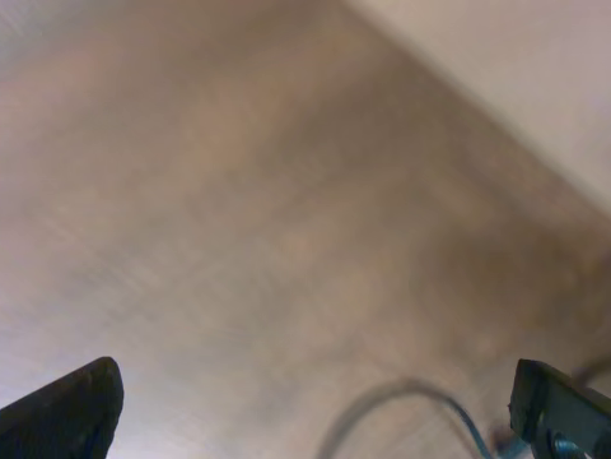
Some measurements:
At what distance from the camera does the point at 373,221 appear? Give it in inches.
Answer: about 9.2 inches
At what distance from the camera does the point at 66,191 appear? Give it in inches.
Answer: about 10.6 inches
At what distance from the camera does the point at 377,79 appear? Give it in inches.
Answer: about 10.6 inches
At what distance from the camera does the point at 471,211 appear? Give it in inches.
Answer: about 9.0 inches
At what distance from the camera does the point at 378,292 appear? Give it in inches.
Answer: about 8.6 inches
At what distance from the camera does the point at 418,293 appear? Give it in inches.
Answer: about 8.5 inches
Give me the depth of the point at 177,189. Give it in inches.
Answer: about 10.2 inches
